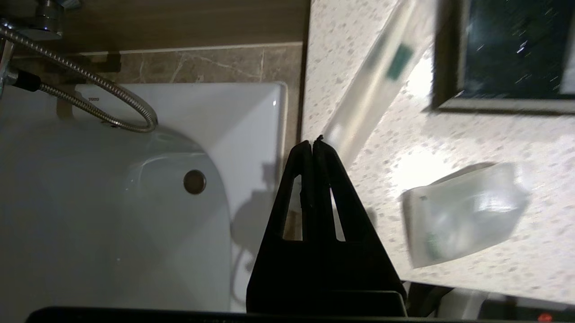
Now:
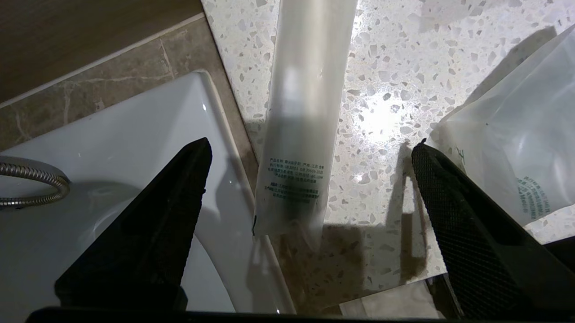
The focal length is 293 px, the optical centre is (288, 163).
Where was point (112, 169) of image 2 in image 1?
[189, 127]
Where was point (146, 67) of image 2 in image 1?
[245, 64]
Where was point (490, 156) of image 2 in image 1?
[423, 217]
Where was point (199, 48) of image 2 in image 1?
[289, 66]
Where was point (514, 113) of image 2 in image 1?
[443, 200]
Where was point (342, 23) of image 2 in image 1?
[377, 112]
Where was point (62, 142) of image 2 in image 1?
[163, 94]
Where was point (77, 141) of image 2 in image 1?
[174, 98]
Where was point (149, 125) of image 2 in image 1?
[229, 107]
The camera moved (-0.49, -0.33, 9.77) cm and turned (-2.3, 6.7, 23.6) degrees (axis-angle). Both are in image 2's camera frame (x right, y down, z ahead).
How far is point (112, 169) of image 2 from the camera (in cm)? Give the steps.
In image 1: (189, 127)
Lens distortion: small
With the camera's turn undone = (189, 127) rotated by (2.3, -6.7, -23.6) degrees = (141, 165)
Shift in x = 141 - 112 = 29 px
Pixels from centre = 141 - 288 = -147 px
Depth = (focal length * move right - pixels from centre * move ahead) / shift = (293 * (-0.49) - (-147) * 9.77) / 29 = (-143.57 - (-1436.19)) / 29 = 1292.62 / 29 = 44.6 cm
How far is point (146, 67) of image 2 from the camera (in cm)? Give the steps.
In image 1: (245, 64)
Lens distortion: small
With the camera's turn undone = (245, 64) rotated by (2.3, -6.7, -23.6) degrees = (169, 82)
Shift in x = 169 - 146 = 23 px
Pixels from centre = 169 - 288 = -119 px
Depth = (focal length * move right - pixels from centre * move ahead) / shift = (293 * (-0.49) - (-119) * 9.77) / 23 = (-143.57 - (-1162.63)) / 23 = 1019.06 / 23 = 44.3 cm
